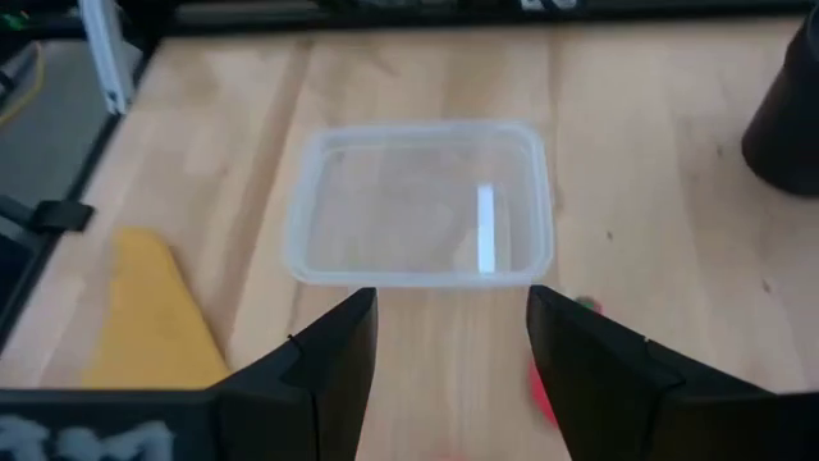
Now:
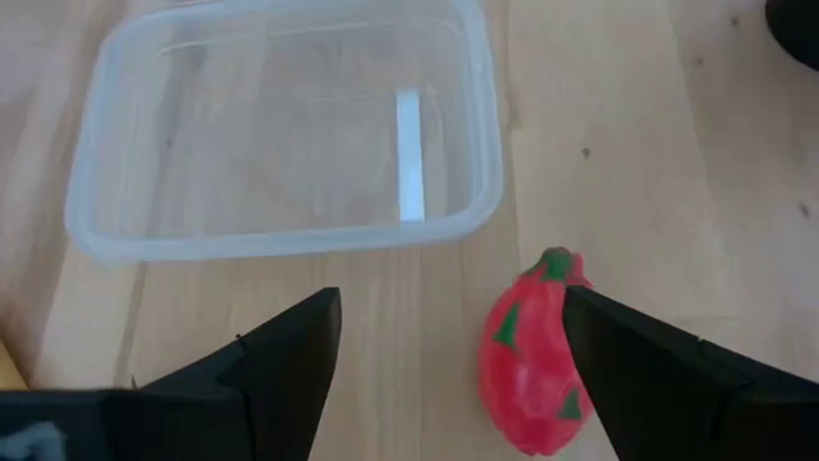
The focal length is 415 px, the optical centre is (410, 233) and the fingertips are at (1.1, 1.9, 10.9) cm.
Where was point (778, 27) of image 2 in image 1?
[751, 159]
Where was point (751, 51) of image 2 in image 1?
[732, 175]
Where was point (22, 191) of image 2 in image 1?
[221, 231]
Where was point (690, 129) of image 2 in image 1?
[685, 225]
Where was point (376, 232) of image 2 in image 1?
[460, 278]
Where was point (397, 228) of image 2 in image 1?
[475, 277]
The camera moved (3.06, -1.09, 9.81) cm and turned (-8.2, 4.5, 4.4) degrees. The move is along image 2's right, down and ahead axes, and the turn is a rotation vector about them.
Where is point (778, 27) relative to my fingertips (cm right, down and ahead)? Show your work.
Match in image 1: (751, 159)
Lens distortion: small
Without the rotation = (751, 159) rotated by (8.2, -4.5, -4.4) degrees = (703, 77)
Parallax in x = 703 − 778 = -75 px
Pixels from centre = 703 − 410 = 293 px
Depth = (focal length × move right − pixels from centre × move ahead) / parallax = (415 × 3.06 − 293 × 9.81) / (-75) = (1269.9 − 2874.33) / (-75) = -1604.43 / (-75) = 21.4 cm
Right of the camera ≈ 19.2 cm
Down from the camera ≈ -10.8 cm
Offset = (right, down, depth) − fingertips = (19.2, -10.8, 21.4) − (1.1, 1.9, 10.9) = (18.1, -12.7, 10.5) cm
Is that point where the fingertips would close? no
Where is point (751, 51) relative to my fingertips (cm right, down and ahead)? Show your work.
Match in image 1: (732, 175)
Lens distortion: small
Without the rotation = (732, 175) rotated by (8.2, -4.5, -4.4) degrees = (685, 95)
Parallax in x = 685 − 751 = -66 px
Pixels from centre = 685 − 410 = 275 px
Depth = (focal length × move right − pixels from centre × move ahead) / parallax = (415 × 3.06 − 275 × 9.81) / (-66) = (1269.9 − 2697.75) / (-66) = -1427.85 / (-66) = 21.6 cm
Right of the camera ≈ 18.0 cm
Down from the camera ≈ -9.6 cm
Offset = (right, down, depth) − fingertips = (18.0, -9.6, 21.6) − (1.1, 1.9, 10.9) = (16.9, -11.5, 10.7) cm
Is that point where the fingertips would close? no
